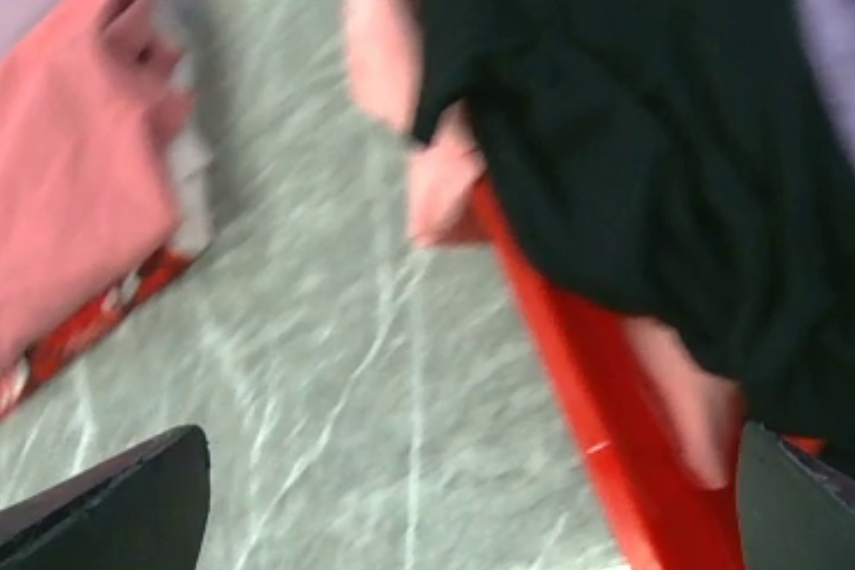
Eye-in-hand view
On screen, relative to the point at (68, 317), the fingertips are lower.
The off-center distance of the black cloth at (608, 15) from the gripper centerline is 4.5 centimeters to the right.
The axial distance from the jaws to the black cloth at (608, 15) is 23.9 centimeters.
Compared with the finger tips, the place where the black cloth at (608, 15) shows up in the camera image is higher.
